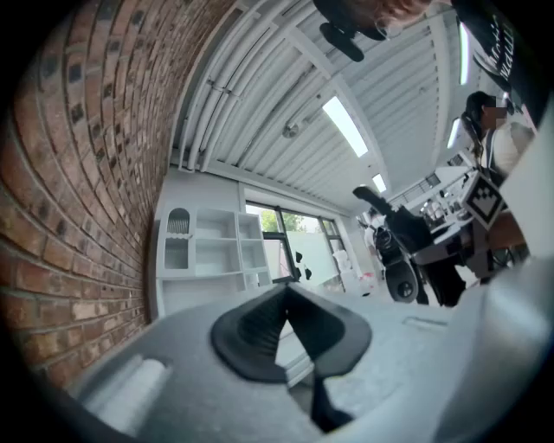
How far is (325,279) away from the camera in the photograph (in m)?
2.68

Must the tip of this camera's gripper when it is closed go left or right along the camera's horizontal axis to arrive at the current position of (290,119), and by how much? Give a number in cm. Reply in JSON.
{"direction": "right", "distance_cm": 8.5}

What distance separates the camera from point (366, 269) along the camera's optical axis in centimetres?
318.7

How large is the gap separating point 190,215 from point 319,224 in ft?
10.66

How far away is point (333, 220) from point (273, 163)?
3.05 metres

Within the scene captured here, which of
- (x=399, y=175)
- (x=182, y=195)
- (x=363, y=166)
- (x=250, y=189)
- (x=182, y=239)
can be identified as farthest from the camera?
(x=399, y=175)

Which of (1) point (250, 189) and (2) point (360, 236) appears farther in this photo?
(2) point (360, 236)

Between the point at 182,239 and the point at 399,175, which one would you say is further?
the point at 399,175

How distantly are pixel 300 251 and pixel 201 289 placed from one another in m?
1.95

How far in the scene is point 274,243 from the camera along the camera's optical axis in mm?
2333

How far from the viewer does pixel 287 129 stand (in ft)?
3.99

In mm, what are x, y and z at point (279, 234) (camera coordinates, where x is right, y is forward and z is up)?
(-50, 2395, -273)

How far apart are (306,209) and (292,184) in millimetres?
847

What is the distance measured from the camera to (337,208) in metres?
3.98

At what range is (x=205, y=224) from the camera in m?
1.28

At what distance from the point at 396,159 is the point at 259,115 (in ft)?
10.24

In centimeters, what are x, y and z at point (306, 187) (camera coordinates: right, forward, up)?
(55.9, 283.8, 71.9)

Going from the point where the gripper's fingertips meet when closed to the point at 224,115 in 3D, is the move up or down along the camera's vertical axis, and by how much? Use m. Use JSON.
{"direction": "up", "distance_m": 0.998}

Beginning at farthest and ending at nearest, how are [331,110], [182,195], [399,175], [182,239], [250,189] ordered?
[399,175], [250,189], [182,195], [331,110], [182,239]

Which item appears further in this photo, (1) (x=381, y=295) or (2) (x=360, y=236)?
(2) (x=360, y=236)

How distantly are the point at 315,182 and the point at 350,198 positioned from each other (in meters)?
1.72

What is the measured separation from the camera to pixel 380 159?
6.817 ft

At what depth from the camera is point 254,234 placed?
148.9cm

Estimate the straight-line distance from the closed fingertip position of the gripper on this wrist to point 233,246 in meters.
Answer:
1.25

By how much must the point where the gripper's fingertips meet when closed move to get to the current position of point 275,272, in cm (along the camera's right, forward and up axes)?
(-11.0, 195.7, -82.4)

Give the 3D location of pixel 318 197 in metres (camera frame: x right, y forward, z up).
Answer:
(0.957, 3.347, 0.574)

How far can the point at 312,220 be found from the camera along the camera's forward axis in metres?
3.49
